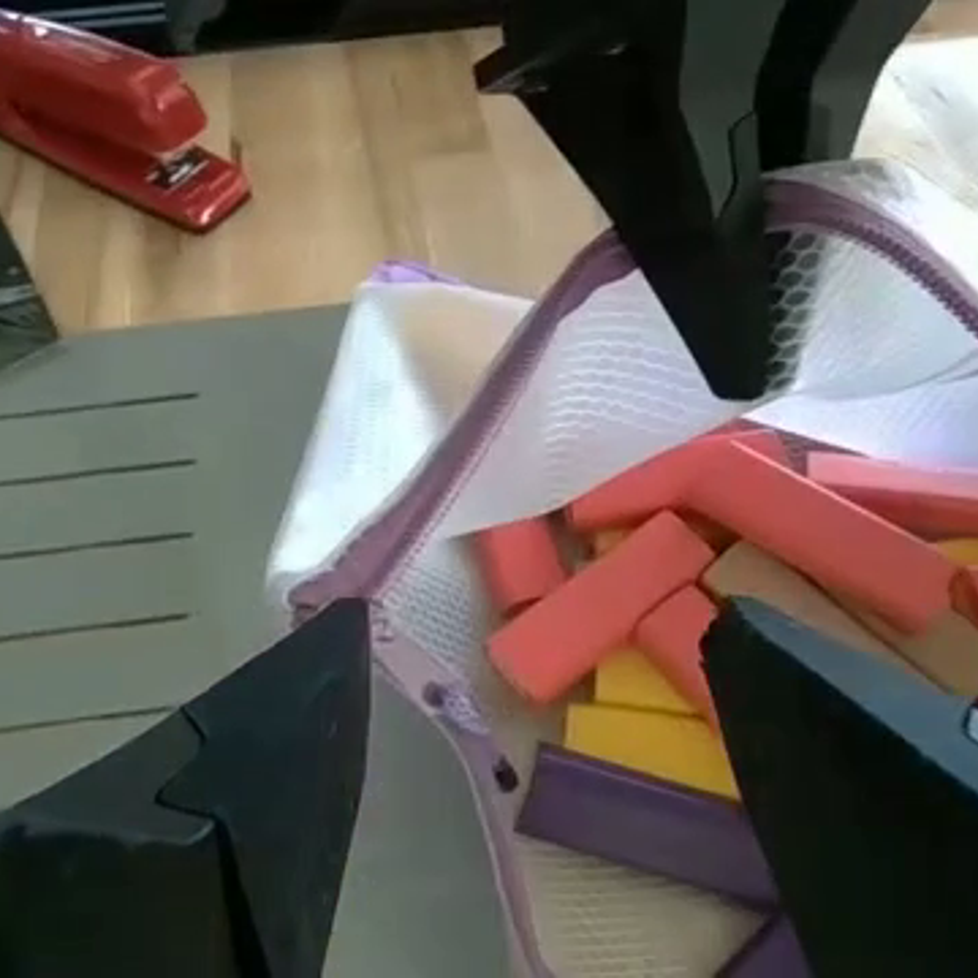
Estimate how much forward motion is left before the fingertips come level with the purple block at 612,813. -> About 10.0 centimeters, forward only.
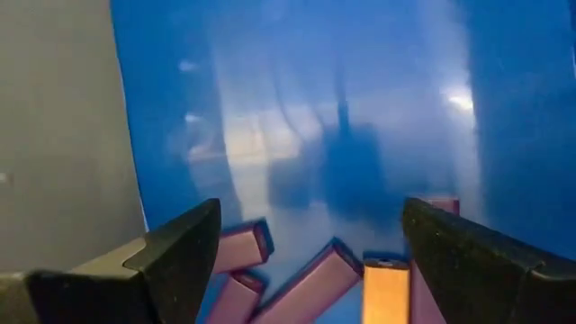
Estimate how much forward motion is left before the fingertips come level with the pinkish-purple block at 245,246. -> About 5.3 centimeters, forward only.
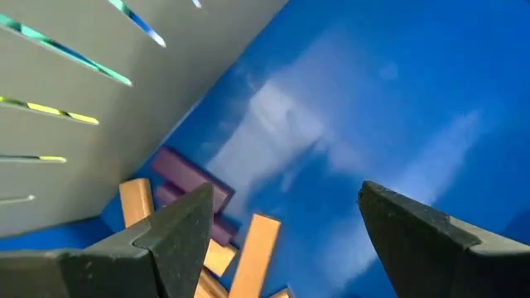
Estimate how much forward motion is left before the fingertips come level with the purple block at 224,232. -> About 9.5 centimeters, forward only.
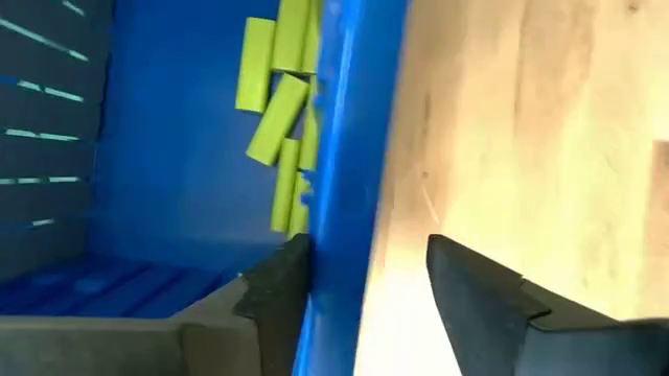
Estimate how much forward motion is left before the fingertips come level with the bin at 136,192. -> About 13.2 centimeters, forward only.
